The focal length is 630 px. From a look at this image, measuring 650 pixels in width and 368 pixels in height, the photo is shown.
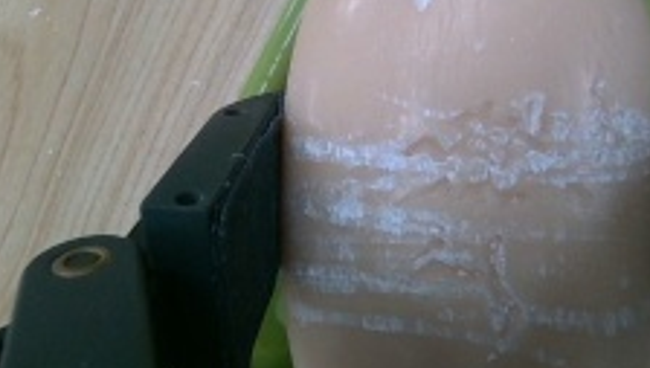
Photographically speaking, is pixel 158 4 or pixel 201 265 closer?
pixel 201 265

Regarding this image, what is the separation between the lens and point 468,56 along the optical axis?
7.2 centimetres

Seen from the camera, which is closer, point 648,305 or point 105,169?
point 648,305

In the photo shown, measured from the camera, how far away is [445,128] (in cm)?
7.3

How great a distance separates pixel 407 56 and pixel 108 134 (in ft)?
0.330

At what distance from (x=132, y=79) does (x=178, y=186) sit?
88 millimetres

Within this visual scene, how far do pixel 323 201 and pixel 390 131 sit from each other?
1.3cm

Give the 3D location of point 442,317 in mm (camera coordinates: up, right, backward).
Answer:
(-16, 14, -75)

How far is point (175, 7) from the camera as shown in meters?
0.150

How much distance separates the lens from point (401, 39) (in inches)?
2.95

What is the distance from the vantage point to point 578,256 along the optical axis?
0.072 meters

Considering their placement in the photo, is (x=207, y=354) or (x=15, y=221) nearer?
(x=207, y=354)

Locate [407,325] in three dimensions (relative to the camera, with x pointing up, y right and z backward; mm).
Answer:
(-17, 10, -77)

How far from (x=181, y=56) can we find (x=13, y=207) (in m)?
0.055

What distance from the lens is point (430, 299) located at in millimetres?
75

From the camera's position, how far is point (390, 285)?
0.077 m

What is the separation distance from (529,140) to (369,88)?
0.020 metres

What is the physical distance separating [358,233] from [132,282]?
0.026 meters

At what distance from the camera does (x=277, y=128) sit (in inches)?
3.43

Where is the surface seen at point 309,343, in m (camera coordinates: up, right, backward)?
(-0.021, -0.002, -0.085)

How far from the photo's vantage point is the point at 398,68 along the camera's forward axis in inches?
2.94
